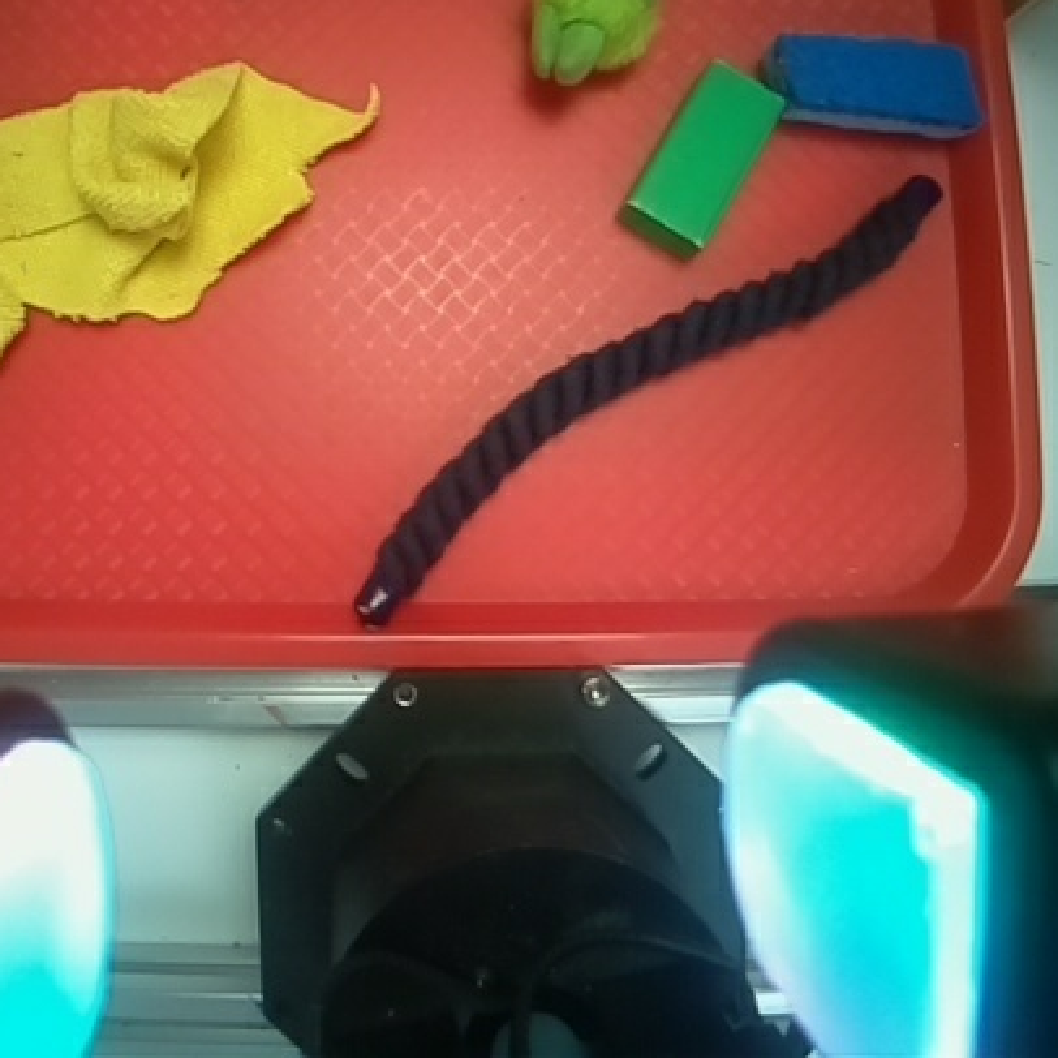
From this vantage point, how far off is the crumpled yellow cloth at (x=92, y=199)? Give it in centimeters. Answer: 25.5 cm
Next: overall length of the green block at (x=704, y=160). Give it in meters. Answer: 0.064 m
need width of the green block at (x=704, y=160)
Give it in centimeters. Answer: 3.0 cm
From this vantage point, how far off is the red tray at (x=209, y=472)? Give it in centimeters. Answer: 27.9 cm
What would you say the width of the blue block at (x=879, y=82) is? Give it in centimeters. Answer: 3.0 cm
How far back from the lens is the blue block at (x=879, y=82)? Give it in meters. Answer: 0.275 m
